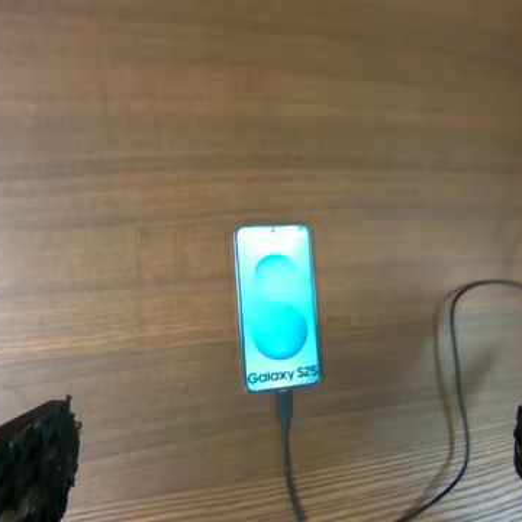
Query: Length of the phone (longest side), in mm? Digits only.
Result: 145
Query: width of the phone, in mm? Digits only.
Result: 71
